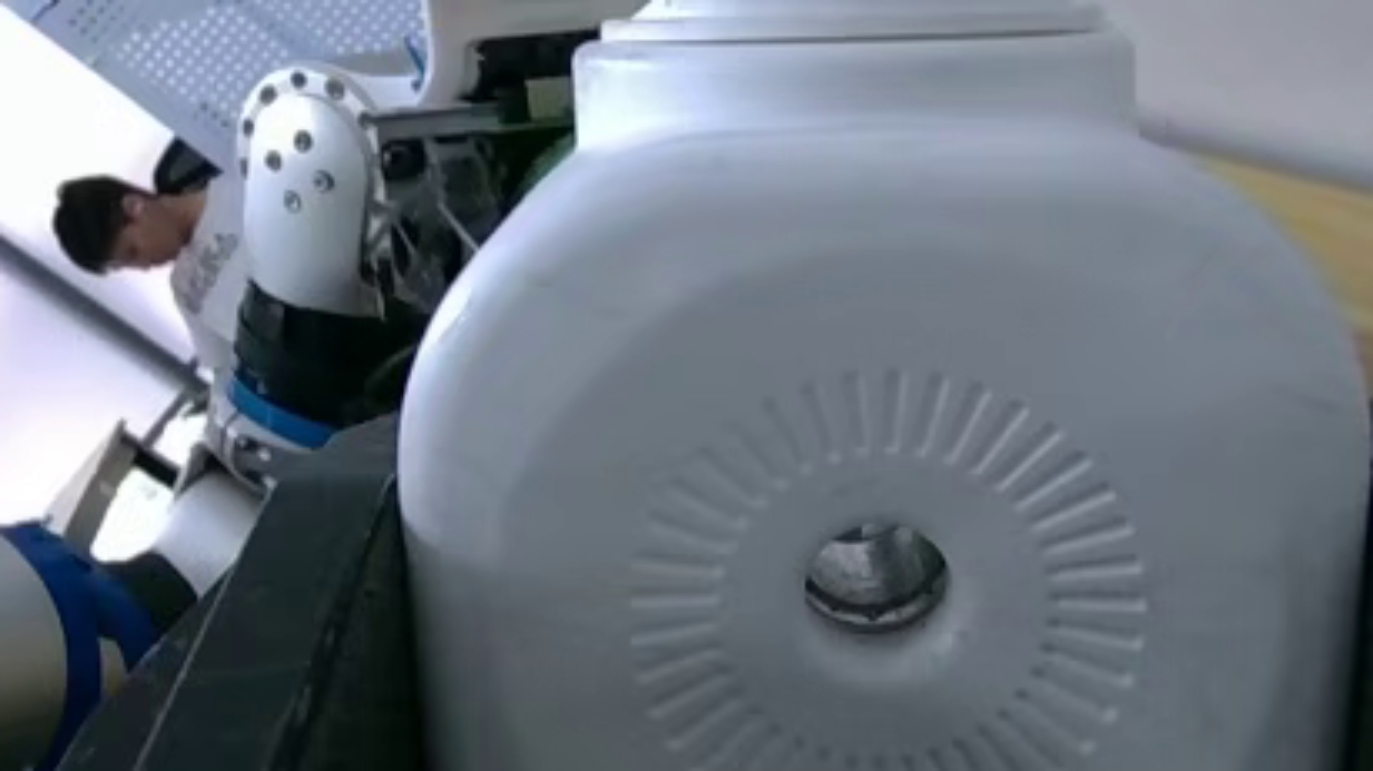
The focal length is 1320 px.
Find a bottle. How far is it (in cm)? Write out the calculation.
Pixel: (883, 478)
Endpoints: (405, 418), (1367, 418)
Apparent size = 1367 - 405 = 962 px
Real size ≈ 5.6 cm
Depth = focal length · real size / apparent size = 1320 · 5.6 / 962 = 7.7 cm
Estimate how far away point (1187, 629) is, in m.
0.076
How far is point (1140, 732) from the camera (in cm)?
7.7
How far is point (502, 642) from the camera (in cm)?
7.6
